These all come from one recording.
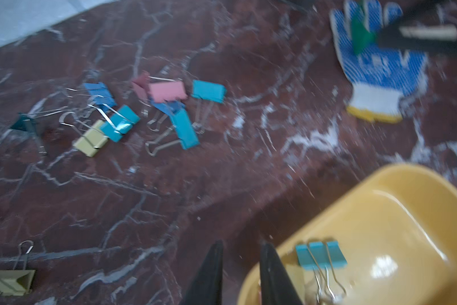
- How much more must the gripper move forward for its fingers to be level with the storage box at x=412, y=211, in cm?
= 11.3
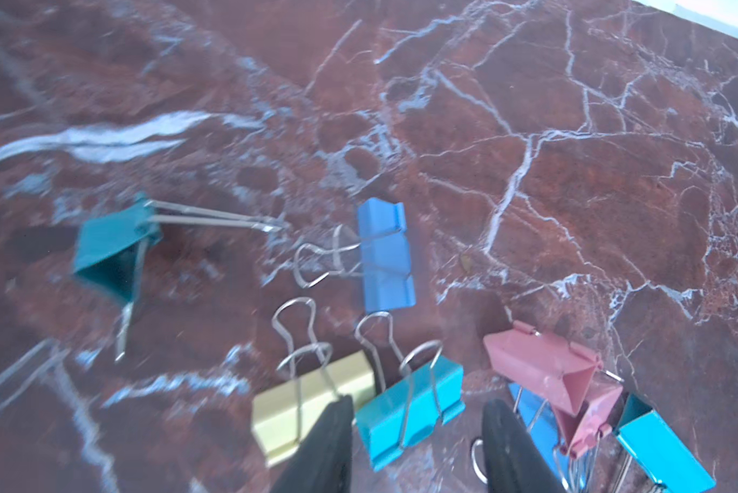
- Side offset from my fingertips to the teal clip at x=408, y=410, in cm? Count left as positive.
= 0.3
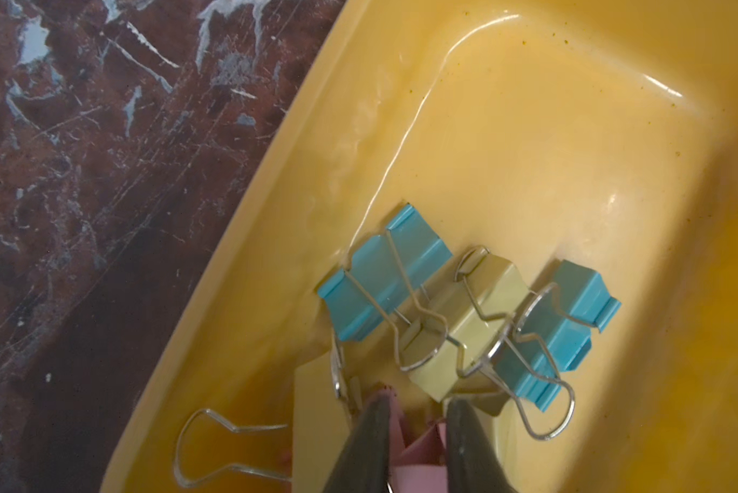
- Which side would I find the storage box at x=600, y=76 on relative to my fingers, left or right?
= right
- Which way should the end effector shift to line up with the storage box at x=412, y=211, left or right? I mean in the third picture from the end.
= right
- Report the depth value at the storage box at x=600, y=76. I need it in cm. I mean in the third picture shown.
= 15.7
